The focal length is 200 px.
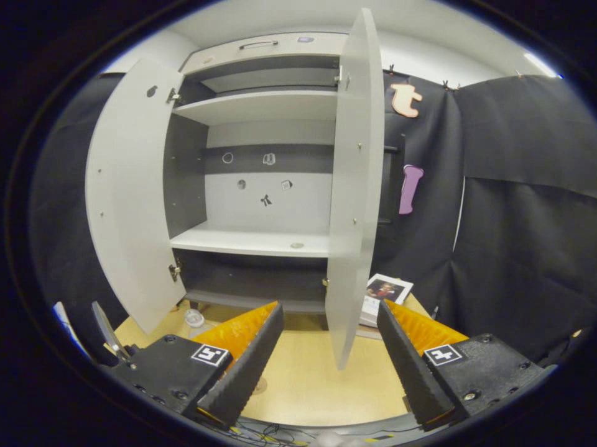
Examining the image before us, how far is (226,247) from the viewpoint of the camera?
18.72 inches

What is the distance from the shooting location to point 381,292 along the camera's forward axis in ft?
2.017

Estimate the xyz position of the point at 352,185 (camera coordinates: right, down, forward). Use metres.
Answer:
(0.067, -0.054, 0.238)

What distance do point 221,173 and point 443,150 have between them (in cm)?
109.5

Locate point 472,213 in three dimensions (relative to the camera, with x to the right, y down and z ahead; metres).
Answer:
(0.890, -0.069, 0.740)

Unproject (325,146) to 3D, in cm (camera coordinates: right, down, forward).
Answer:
(8.2, -29.0, 61.3)

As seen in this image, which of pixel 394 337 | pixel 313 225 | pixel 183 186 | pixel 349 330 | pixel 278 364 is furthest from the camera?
pixel 313 225

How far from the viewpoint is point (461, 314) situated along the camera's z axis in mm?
747

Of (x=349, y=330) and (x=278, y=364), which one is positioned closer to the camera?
(x=349, y=330)

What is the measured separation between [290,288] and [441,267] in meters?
0.942

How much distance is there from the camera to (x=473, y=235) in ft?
2.409

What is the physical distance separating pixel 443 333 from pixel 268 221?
0.667 metres

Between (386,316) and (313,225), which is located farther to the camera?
(313,225)

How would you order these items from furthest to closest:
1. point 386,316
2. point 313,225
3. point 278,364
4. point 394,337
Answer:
point 313,225, point 278,364, point 386,316, point 394,337

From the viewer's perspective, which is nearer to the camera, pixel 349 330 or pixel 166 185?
pixel 349 330

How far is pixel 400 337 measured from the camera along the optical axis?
80mm

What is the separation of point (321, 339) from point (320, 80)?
0.991 meters

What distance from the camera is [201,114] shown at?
480 millimetres

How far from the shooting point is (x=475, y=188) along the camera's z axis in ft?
2.297

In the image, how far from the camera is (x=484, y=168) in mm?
614

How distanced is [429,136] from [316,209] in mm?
785

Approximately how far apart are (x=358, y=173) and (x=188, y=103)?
0.620 m

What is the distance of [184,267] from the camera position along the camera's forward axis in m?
0.563
